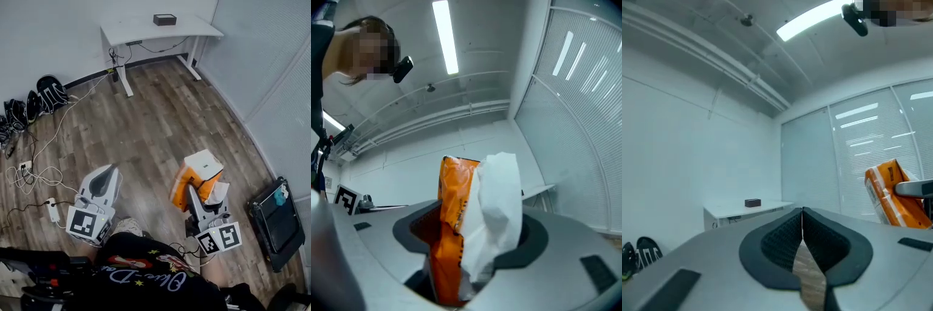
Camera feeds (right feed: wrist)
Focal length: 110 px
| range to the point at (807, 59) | 2.16 meters |
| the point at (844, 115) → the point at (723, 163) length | 2.39 meters |
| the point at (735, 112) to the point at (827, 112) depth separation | 0.35 meters |
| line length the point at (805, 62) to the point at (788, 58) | 0.46 meters |
